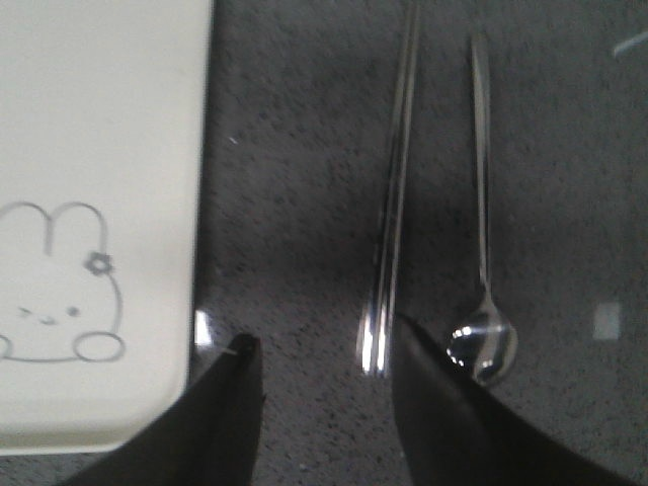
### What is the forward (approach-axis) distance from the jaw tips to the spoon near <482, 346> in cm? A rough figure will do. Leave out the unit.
12

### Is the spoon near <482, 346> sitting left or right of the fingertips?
right

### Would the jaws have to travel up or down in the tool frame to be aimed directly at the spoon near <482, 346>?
down

